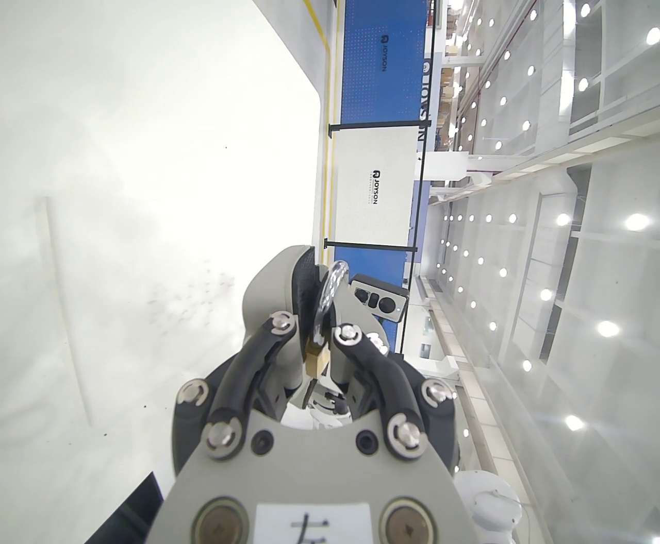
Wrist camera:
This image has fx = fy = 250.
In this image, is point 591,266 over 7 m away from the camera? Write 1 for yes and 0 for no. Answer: 0
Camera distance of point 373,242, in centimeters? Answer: 297.7 cm.
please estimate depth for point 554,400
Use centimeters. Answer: 388.0 cm.
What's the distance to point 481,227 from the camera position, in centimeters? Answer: 633.1 cm.
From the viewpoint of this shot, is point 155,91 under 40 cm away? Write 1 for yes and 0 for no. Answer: 1
